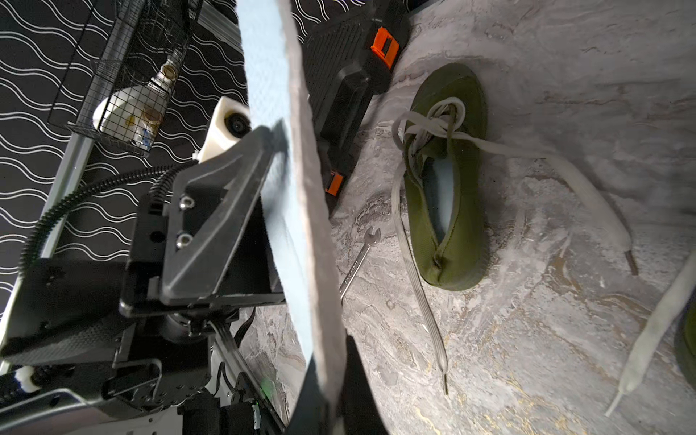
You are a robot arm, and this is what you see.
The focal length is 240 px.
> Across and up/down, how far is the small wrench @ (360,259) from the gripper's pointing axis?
3.3 centimetres to the right, 14.1 centimetres down.
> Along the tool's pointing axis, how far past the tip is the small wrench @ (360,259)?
Roughly 24.5 centimetres.
